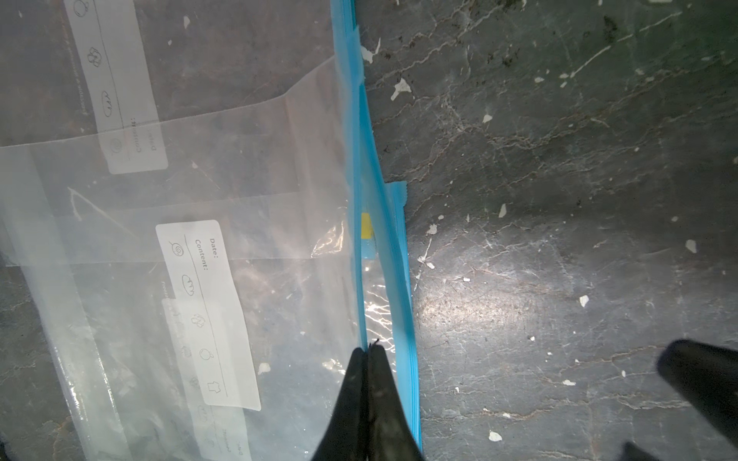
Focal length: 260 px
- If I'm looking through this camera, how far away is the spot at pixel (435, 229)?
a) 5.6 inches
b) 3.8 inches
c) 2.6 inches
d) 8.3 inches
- a
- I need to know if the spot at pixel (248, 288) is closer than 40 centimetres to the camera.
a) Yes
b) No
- a
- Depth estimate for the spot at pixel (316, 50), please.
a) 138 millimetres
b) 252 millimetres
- a
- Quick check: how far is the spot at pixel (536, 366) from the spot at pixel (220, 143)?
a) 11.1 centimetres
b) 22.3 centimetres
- b
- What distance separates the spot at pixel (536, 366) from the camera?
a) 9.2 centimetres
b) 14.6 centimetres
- b
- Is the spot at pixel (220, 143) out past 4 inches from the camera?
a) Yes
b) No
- a
